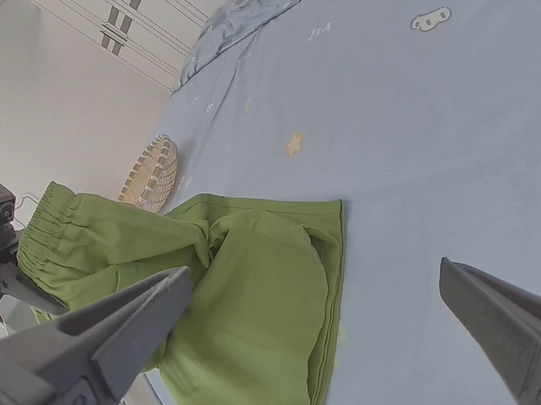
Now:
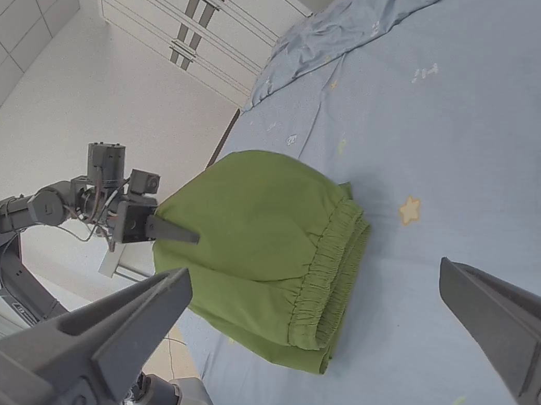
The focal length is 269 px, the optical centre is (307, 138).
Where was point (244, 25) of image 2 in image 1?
[175, 6]
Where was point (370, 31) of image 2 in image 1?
[283, 3]
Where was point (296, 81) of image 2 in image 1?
[220, 56]
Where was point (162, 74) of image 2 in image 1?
[92, 60]
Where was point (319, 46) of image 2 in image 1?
[239, 20]
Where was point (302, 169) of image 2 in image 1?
moved
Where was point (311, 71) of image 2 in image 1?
[232, 45]
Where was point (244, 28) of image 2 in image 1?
[174, 9]
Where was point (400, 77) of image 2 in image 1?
[301, 39]
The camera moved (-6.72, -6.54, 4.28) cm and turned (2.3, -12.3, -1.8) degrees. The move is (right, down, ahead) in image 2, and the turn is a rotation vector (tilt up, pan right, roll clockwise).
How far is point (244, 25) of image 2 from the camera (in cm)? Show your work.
Same point in image 1: (175, 6)
Lens distortion: too large to triangulate
Depth by eye ≈ 162.9 cm
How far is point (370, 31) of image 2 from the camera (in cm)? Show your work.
Same point in image 1: (283, 3)
Lens distortion: too large to triangulate
Depth by eye ≈ 66.5 cm
